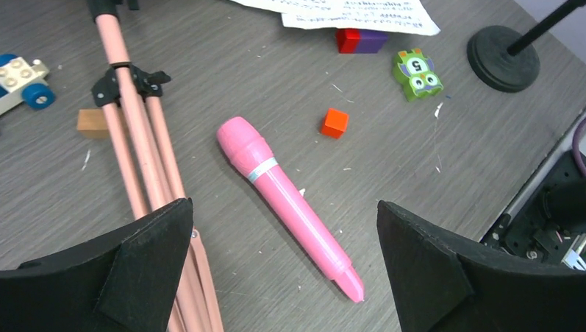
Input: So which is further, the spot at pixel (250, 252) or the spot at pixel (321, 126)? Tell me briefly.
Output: The spot at pixel (321, 126) is further away.
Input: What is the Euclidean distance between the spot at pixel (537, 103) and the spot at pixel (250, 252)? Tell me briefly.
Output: My estimate is 47.8 centimetres.
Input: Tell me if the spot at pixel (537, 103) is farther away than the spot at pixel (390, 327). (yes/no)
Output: Yes.
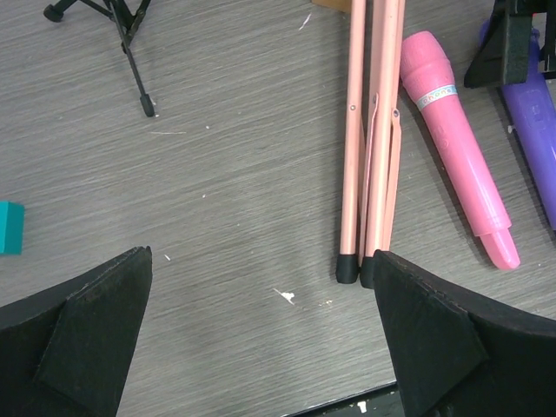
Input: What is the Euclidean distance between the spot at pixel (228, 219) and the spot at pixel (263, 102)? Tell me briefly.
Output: My estimate is 12.7 centimetres.
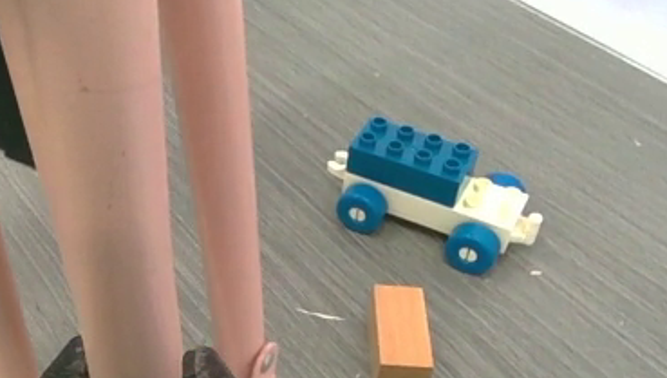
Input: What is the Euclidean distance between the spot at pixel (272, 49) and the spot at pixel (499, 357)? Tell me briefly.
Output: My estimate is 30.5 centimetres.
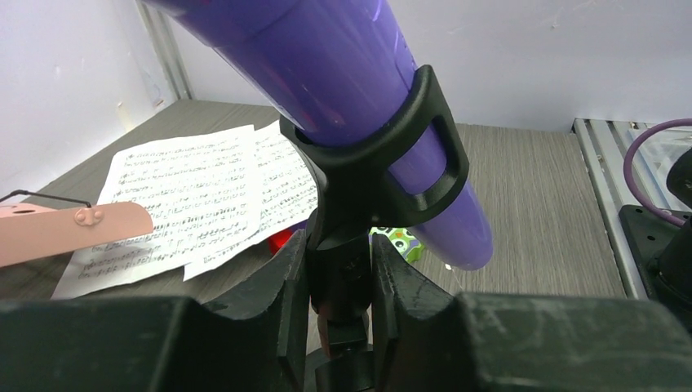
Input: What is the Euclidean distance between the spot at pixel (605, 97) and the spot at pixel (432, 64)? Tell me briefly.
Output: My estimate is 25.3 centimetres.
